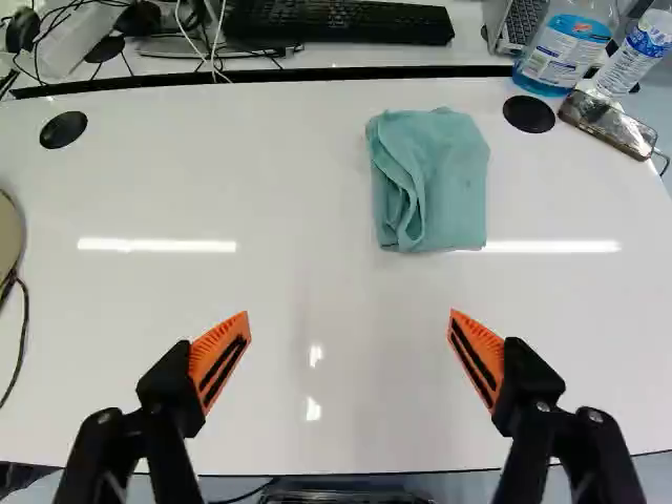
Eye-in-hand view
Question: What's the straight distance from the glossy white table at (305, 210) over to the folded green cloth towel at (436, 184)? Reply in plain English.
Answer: About 0.192 m apart.

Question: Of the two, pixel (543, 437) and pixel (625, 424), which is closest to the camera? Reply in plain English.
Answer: Pixel (543, 437), I think.

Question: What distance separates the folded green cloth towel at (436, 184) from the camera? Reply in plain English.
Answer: Depth: 0.354 m.

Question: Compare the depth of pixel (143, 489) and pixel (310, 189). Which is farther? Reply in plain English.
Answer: I'd go with pixel (310, 189).

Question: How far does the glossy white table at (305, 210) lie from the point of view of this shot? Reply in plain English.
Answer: 0.371 m or so.

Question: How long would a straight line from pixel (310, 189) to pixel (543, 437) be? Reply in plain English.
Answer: My estimate is 0.365 m.

